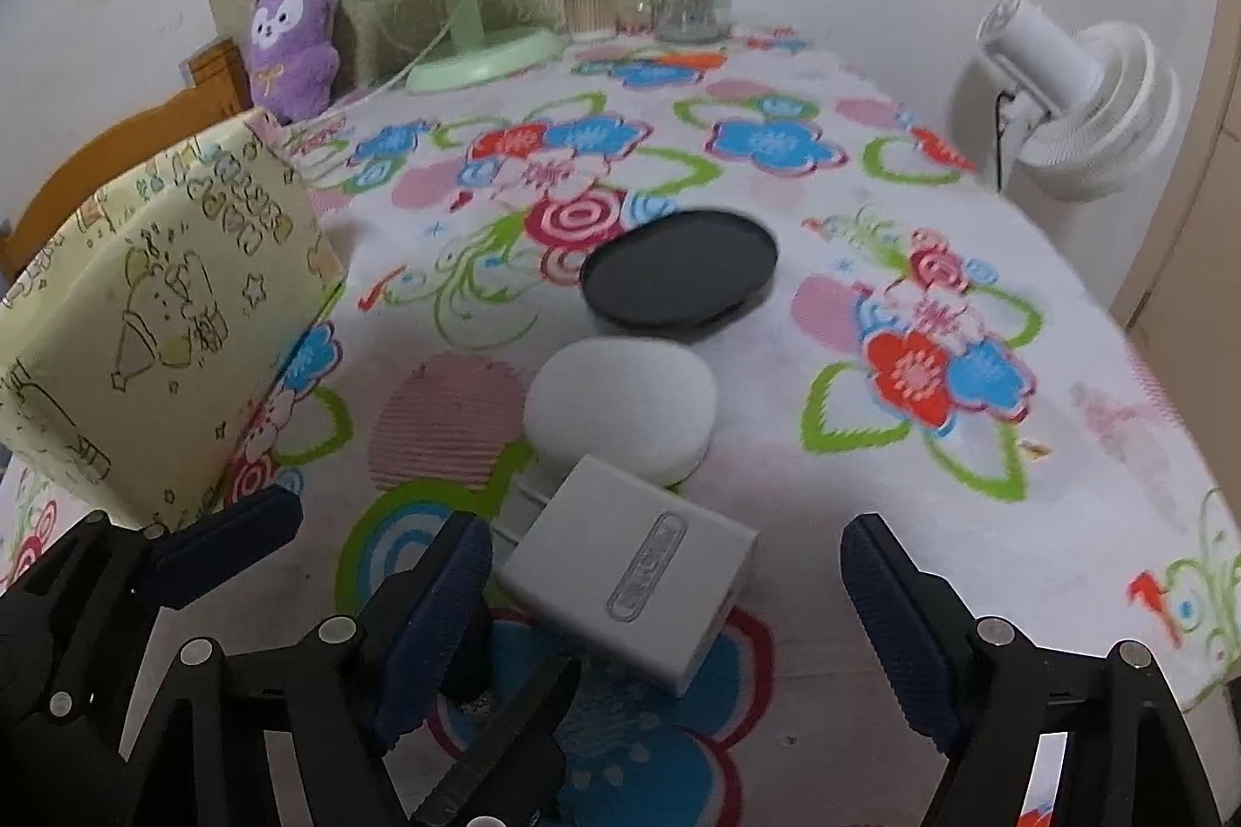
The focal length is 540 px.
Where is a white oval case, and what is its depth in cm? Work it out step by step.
Location: (622, 410)
Edge pixels: (527, 394), (715, 422)
Size in pixels = √((715 - 527)² + (422 - 394)²) = 190 px
Real size ≈ 5.4 cm
Distance from the camera = focal length · real size / size in pixels = 540 · 5.4 / 190 = 15.3 cm
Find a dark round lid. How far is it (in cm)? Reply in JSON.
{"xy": [679, 281], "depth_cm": 17.9}
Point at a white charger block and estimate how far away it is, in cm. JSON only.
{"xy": [631, 580], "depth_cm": 10.3}
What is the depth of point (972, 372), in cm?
16.4
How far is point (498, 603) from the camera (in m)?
0.124
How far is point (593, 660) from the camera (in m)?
0.114
